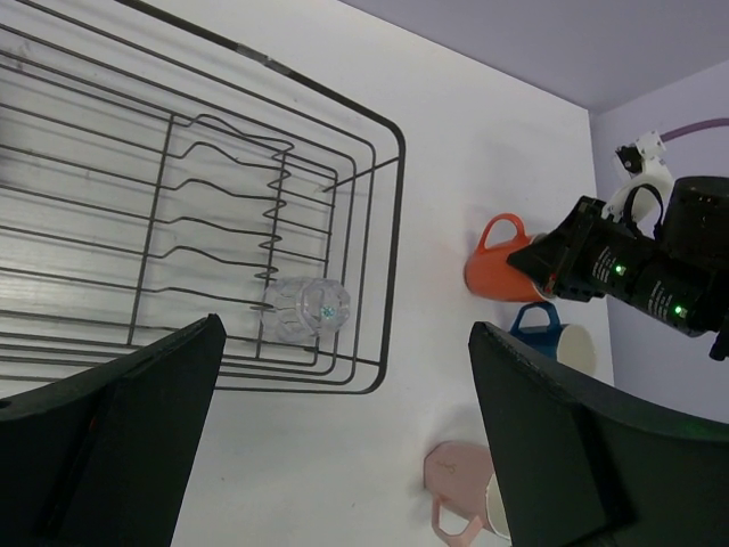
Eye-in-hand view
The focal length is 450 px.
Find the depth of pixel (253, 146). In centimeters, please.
45.7 centimeters or so.
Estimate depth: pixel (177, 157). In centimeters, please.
The camera is 41.2 centimeters from pixel (177, 157).
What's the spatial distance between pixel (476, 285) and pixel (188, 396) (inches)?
I'd say 19.8 inches.
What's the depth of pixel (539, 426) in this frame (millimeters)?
Depth: 92 millimeters.
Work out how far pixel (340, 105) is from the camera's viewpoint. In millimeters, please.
Close to 524 millimeters.
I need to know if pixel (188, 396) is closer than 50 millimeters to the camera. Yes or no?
No.
